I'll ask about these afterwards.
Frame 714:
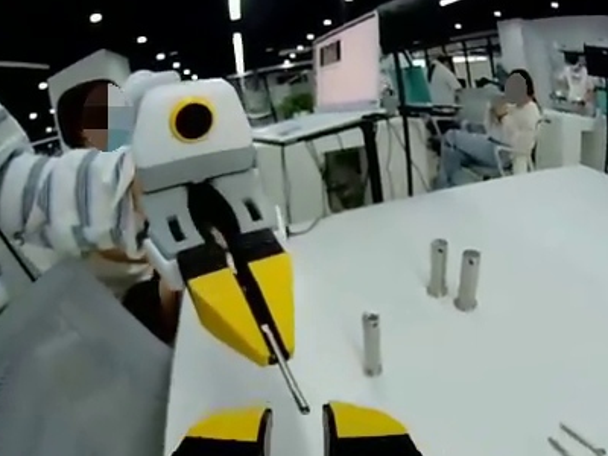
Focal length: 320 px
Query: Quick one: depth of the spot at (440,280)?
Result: 33.7 cm
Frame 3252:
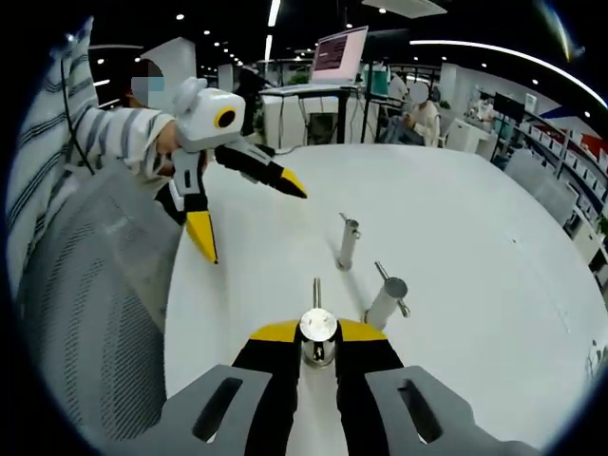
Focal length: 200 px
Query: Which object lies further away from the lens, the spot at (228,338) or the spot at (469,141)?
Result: The spot at (469,141)
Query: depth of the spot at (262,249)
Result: 24.7 cm
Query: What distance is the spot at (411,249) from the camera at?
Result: 25.0 cm
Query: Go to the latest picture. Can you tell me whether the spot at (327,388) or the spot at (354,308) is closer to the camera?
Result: The spot at (327,388)
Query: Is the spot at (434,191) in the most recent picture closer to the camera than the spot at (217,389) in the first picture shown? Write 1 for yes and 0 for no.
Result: 0
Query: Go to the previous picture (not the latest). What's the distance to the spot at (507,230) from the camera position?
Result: 45.8 cm
